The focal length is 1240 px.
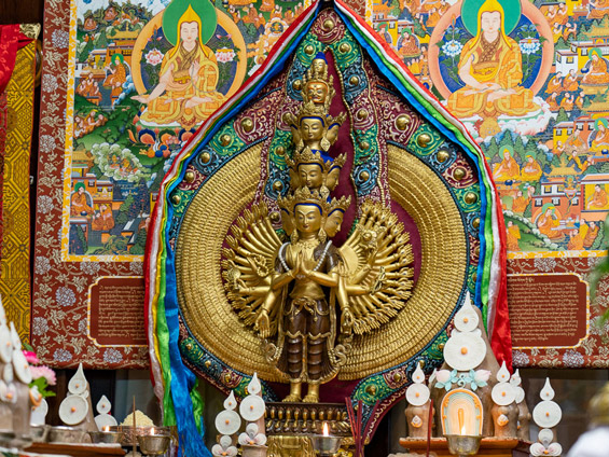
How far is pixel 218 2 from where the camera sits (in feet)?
27.1

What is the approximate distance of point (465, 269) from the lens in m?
7.24

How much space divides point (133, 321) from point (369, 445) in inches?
66.8

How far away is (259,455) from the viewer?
665 cm

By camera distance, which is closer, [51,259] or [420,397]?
[420,397]

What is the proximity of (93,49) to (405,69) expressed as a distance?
7.21 ft

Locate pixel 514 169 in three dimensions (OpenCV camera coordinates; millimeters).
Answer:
(1285, -359, 7620)

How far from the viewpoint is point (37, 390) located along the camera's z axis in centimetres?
536

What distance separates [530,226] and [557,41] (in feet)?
3.85

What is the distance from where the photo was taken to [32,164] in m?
8.33

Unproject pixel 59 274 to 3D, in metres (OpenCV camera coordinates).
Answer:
(-1.60, 0.30, 8.10)

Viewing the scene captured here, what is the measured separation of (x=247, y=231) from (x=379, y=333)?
1.05 meters

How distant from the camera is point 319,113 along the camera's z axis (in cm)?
735

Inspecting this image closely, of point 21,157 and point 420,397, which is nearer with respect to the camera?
point 420,397

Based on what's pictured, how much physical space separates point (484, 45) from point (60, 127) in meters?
2.83

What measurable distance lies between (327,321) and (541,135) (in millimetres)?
1782

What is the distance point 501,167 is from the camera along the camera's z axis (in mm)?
7635

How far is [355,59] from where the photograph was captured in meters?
7.67

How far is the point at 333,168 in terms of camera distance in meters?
7.38

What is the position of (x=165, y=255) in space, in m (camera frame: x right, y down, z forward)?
(-0.86, 0.17, 7.67)

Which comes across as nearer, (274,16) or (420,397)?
(420,397)
